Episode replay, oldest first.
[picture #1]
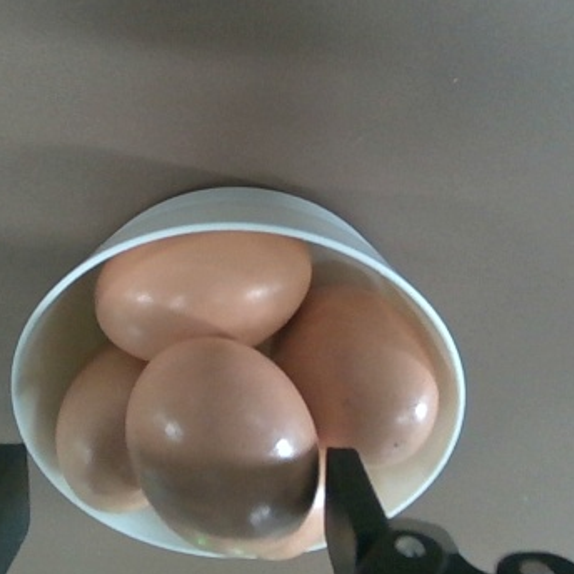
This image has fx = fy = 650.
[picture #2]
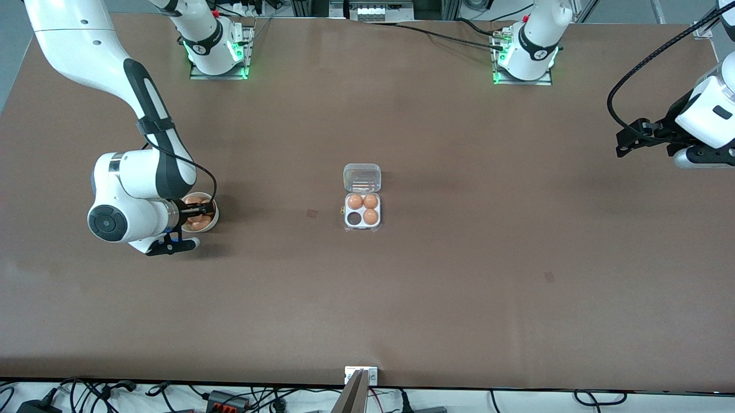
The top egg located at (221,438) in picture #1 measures 0.040 m across.
